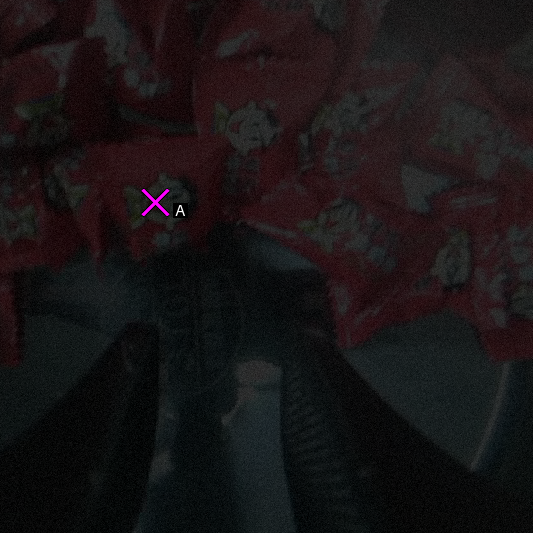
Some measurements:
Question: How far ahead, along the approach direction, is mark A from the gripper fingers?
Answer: 2.7 cm

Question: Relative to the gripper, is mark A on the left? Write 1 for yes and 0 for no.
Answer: 1

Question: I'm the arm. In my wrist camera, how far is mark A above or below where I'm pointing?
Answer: 2.4 cm up

